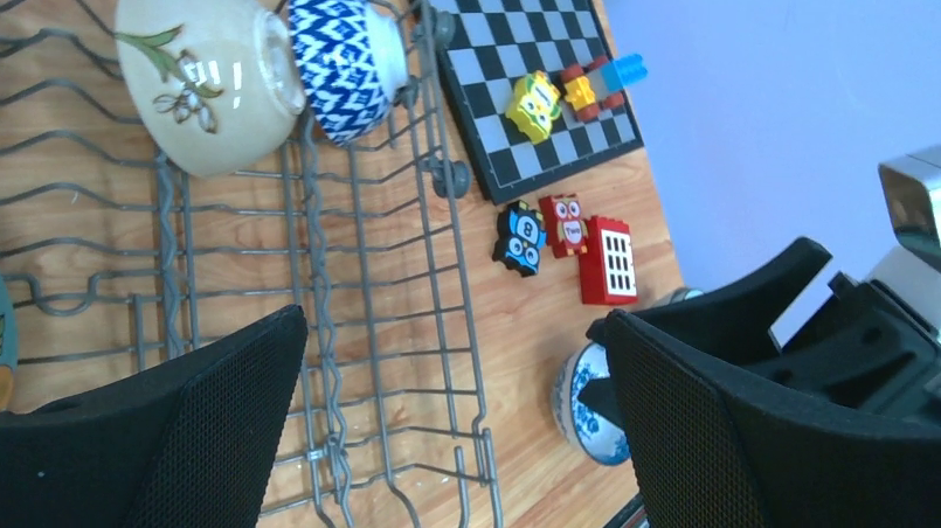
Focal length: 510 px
### Where does the blue-patterned bowl at column 347, row 40 sit laterally compared with the fingertips, in inches?
left 2.8 in

### Please find the distance between the rose-patterned bowl at column 206, row 57 and the gripper's fingertips. Give it in inches.
around 8.0 in

### Report the distance the blue-patterned bowl at column 347, row 40 lies ahead of the fingertips along the gripper's heading. Give it in inches.
around 8.9 in

